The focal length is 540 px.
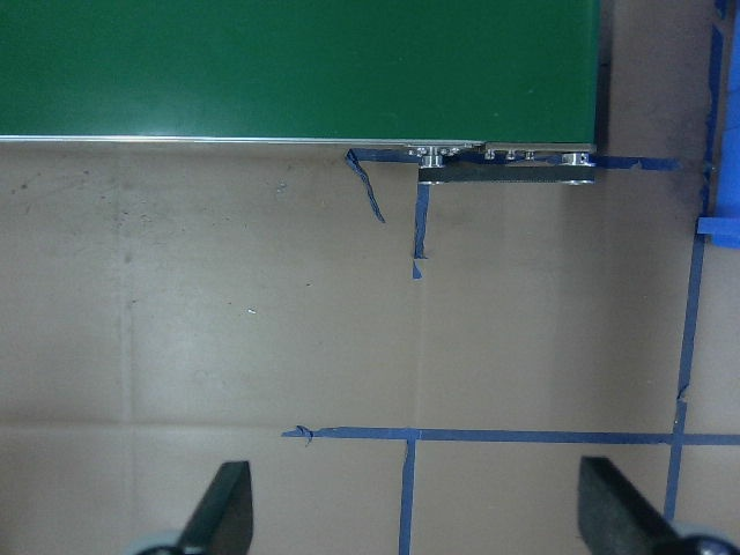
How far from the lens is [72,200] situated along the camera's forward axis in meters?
0.447

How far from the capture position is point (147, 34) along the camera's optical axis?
36.9 centimetres

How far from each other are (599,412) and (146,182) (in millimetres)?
439

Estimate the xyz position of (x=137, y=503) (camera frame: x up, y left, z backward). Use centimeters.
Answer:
(-20.2, 21.1, -48.0)

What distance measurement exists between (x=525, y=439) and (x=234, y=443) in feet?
0.849

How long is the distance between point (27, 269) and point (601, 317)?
494mm

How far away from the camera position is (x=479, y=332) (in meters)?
0.468

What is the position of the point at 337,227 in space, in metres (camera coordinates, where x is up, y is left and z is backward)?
(0.043, 0.030, -0.454)

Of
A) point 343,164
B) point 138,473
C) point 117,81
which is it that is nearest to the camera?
point 117,81

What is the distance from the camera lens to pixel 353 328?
46.5cm

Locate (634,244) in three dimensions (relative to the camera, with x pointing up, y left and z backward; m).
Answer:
(0.028, -0.224, -0.461)

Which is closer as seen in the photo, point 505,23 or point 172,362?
point 505,23

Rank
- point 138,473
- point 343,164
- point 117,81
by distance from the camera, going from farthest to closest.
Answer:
point 138,473, point 343,164, point 117,81

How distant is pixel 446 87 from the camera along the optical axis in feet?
1.229

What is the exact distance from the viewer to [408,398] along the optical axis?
473 millimetres

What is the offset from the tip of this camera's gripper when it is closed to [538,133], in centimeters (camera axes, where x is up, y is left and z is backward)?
(15.8, -10.4, -21.6)

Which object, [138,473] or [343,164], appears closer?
[343,164]

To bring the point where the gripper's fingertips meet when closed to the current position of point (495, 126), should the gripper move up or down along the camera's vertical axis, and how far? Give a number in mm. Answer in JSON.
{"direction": "up", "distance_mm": 163}

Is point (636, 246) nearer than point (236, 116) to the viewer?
No

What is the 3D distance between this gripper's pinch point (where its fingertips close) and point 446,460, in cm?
34.2

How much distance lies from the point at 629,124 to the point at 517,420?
0.887 feet

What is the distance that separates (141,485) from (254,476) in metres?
0.101

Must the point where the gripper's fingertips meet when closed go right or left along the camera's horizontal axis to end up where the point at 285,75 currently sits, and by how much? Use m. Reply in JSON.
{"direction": "left", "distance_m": 0.072}

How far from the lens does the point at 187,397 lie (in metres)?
0.470

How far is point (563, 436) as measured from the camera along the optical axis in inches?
18.89

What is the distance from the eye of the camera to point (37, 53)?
37.0cm

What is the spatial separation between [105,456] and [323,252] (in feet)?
0.869
